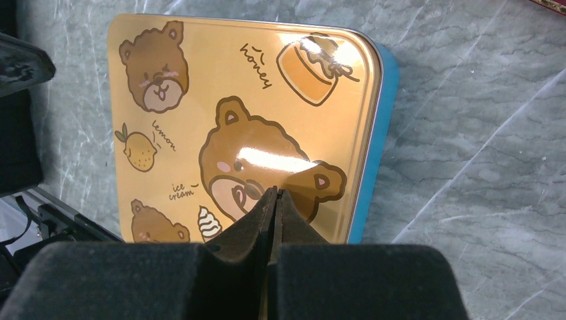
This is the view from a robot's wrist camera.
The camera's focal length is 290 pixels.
point (378, 127) distance from lens (centimeters)	13.9
distance from camera to point (458, 235) (centimeters)	17.8
point (69, 217) z-depth (centimeters)	41.9
distance from camera to point (286, 232) (centimeters)	8.8
point (235, 31) distance from viewpoint (centimeters)	14.4
